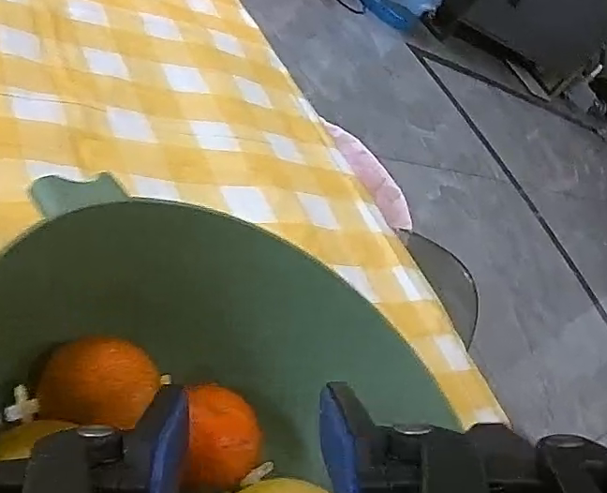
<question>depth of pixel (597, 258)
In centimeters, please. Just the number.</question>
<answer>220.8</answer>
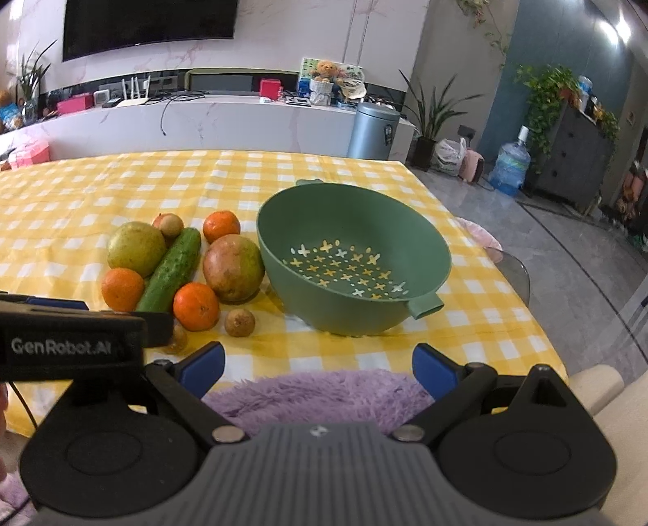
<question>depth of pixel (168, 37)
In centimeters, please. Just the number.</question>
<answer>125.3</answer>
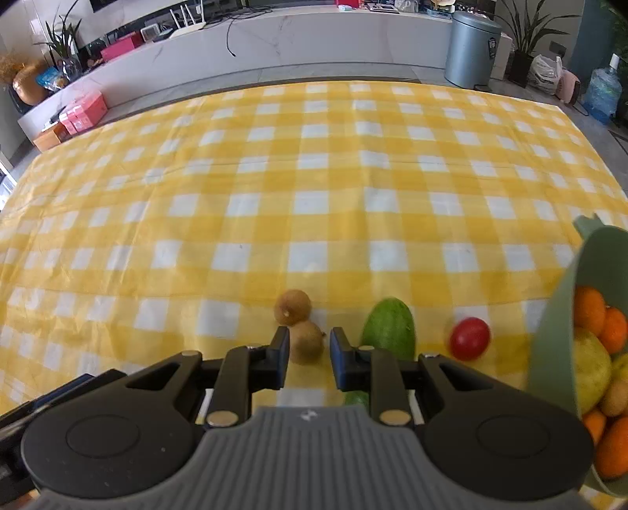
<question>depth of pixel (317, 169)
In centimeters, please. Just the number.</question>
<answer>27.1</answer>
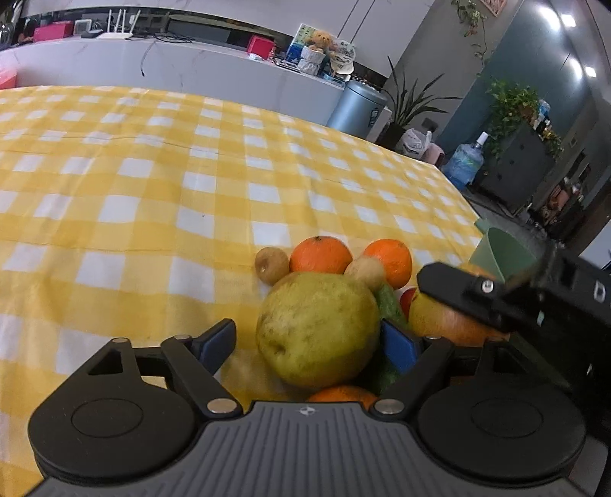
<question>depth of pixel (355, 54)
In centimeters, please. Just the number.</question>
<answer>147.8</answer>
